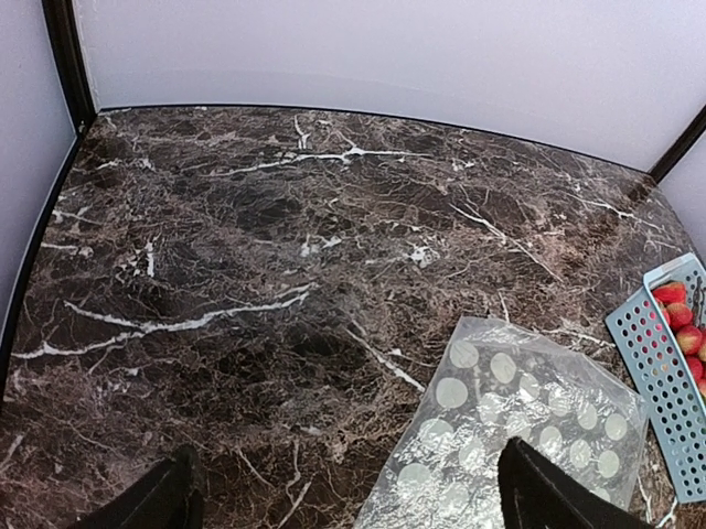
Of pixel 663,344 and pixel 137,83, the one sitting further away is pixel 137,83.
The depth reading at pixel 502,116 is fifty-seven centimetres.
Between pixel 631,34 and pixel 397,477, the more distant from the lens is pixel 631,34.
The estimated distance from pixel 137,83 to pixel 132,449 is forty-seven centimetres.
